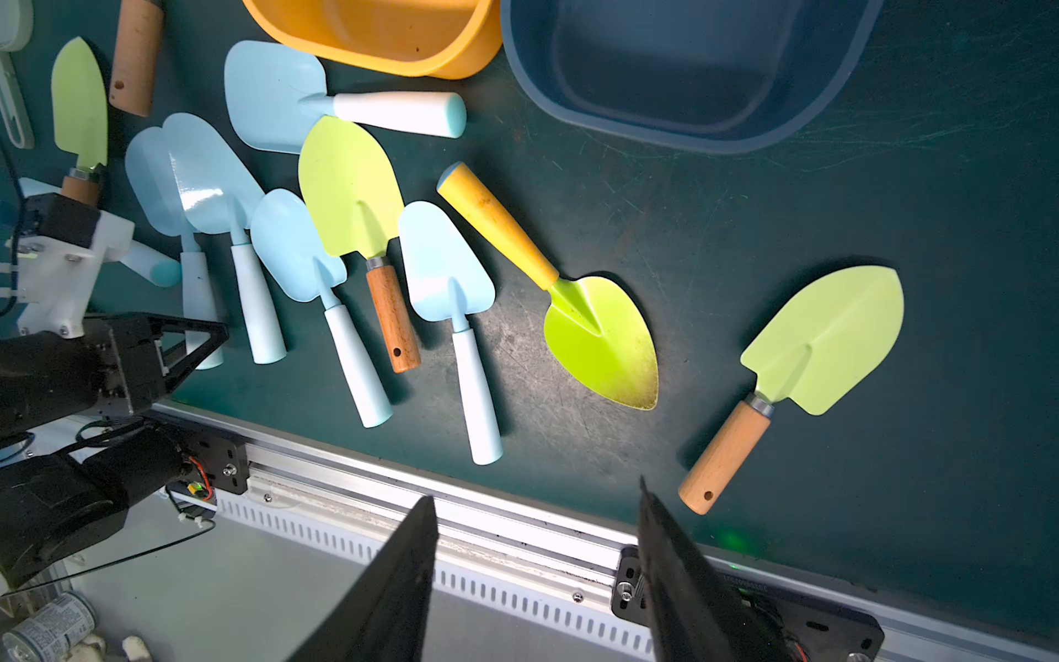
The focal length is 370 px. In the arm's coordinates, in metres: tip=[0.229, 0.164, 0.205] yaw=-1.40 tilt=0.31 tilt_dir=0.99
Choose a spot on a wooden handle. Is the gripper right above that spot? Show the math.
Wooden handle: at (737, 437)
Going straight down, the gripper lands at: (598, 318)
Error right in the picture ~ 0.100 m
Error up in the picture ~ -0.072 m
Picture right, in the arm's axes = (cos(yaw), sin(yaw)) = (cos(-1.40), sin(-1.40)) = (0.170, -0.985)
Picture up, in the arm's axes = (-sin(yaw), cos(yaw)) = (0.985, 0.170)
Move = error right * picture right + error up * picture up = 0.100 * (0.170, -0.985) + (-0.072) * (0.985, 0.170) = (-0.054, -0.111) m
Goal = tip + move = (0.229, 0.164) + (-0.054, -0.111) = (0.175, 0.053) m
Length of the move = sqrt((-0.054)**2 + (-0.111)**2) = 0.123 m
Lined up (within 0.02 m)? 0.123 >= 0.02, so no
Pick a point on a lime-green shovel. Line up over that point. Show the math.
Lime-green shovel: at (829, 336)
Going straight down, the gripper lands at: (598, 318)
Error right in the picture ~ 0.152 m
Error up in the picture ~ -0.004 m
Picture right, in the arm's axes = (cos(yaw), sin(yaw)) = (cos(-1.40), sin(-1.40)) = (0.170, -0.985)
Picture up, in the arm's axes = (-sin(yaw), cos(yaw)) = (0.985, 0.170)
Move = error right * picture right + error up * picture up = 0.152 * (0.170, -0.985) + (-0.004) * (0.985, 0.170) = (0.022, -0.150) m
Goal = tip + move = (0.229, 0.164) + (0.022, -0.150) = (0.251, 0.014) m
Length of the move = sqrt(0.022**2 + (-0.150)**2) = 0.152 m
Lined up to begin with (within 0.02 m)? 0.152 >= 0.02, so no
